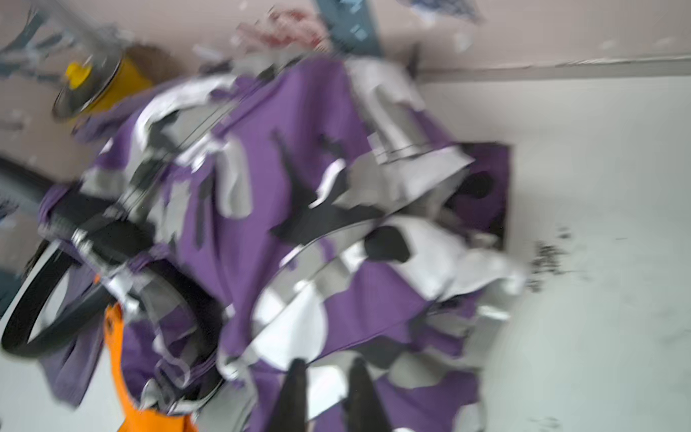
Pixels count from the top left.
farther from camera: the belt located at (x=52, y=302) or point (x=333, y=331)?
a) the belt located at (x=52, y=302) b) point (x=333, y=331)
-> a
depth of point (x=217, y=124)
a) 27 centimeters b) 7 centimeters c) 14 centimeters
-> a
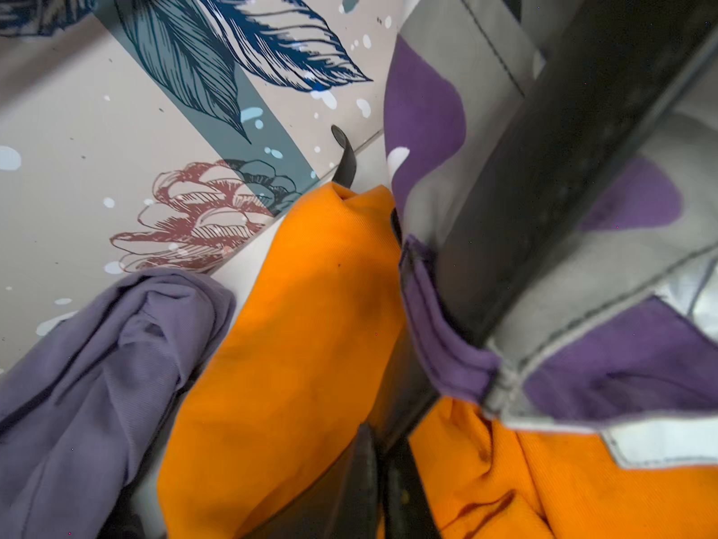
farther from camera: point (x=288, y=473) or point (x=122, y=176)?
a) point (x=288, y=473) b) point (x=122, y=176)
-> b
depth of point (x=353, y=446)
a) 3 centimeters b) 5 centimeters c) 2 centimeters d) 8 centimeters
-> d
